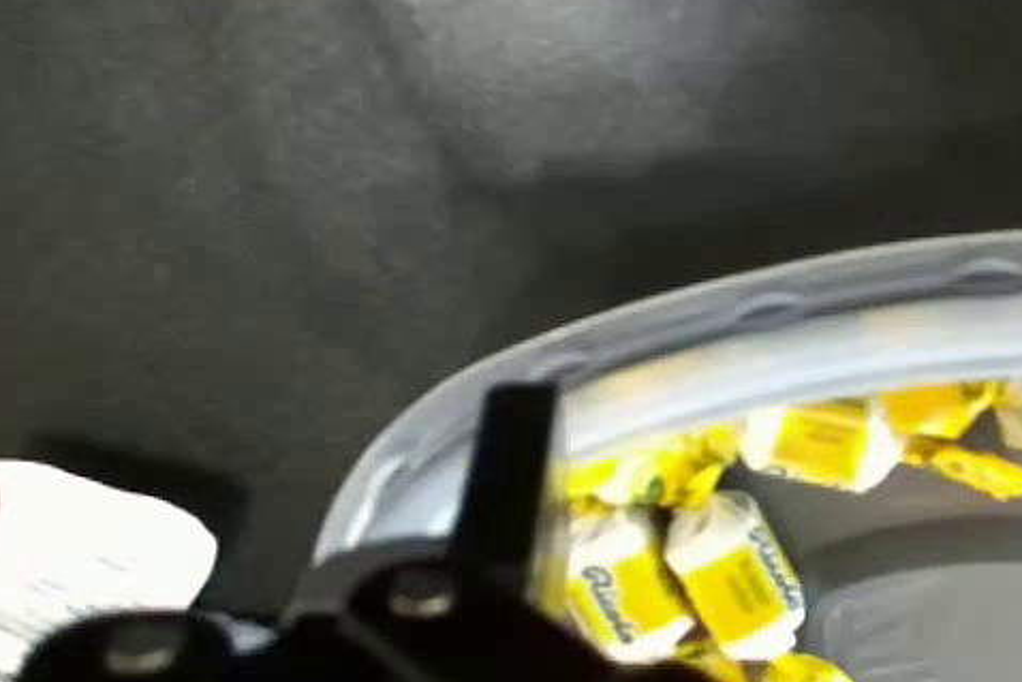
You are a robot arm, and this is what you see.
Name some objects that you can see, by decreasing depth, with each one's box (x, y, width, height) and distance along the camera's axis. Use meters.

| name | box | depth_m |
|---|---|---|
| yellow wrapped candy | [665, 492, 141, 169] | 0.224 |
| yellow wrapped candy | [564, 428, 174, 81] | 0.222 |
| yellow wrapped candy | [738, 400, 164, 92] | 0.218 |
| yellow wrapped candy | [874, 381, 127, 59] | 0.216 |

